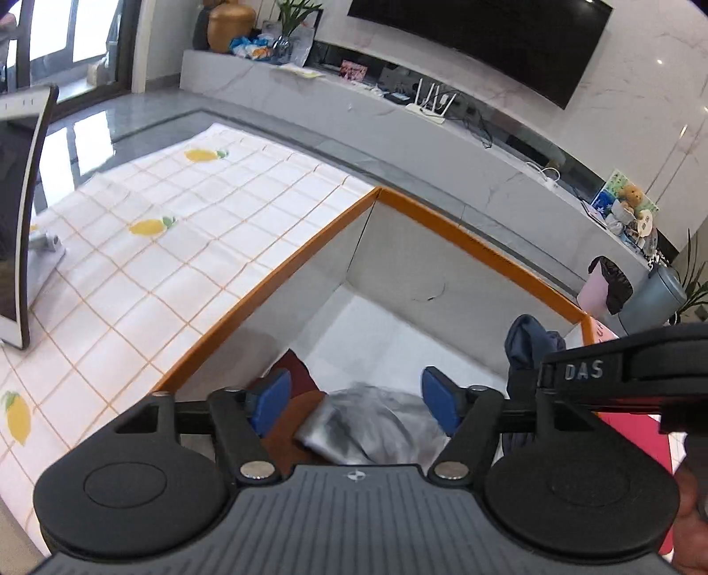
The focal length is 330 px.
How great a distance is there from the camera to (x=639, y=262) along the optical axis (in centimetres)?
126.7

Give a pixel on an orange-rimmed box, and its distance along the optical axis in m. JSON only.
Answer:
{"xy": [478, 241], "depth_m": 0.249}

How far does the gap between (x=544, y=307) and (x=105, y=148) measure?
1.75 metres

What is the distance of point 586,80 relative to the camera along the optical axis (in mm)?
1086

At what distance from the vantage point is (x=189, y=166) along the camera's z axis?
1.331ft

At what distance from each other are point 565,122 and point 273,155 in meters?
1.61

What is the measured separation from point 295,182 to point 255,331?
312 mm

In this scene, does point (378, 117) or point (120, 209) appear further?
point (378, 117)

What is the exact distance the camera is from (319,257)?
221 millimetres

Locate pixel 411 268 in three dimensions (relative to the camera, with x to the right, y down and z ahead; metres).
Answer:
(0.050, -0.023, 0.289)

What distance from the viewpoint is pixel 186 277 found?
281 millimetres

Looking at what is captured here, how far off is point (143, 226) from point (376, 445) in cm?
32.0

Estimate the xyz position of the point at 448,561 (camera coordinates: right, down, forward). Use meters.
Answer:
(0.015, 0.042, 0.037)

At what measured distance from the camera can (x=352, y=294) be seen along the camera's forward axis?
32.6 centimetres

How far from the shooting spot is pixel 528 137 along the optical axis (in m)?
1.44

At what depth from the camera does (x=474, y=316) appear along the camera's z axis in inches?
11.30

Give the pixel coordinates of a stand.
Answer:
(18,212)

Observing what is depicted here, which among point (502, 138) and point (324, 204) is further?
point (502, 138)

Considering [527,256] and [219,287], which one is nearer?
[219,287]

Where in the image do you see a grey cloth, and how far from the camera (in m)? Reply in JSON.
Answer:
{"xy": [367, 425], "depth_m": 0.217}
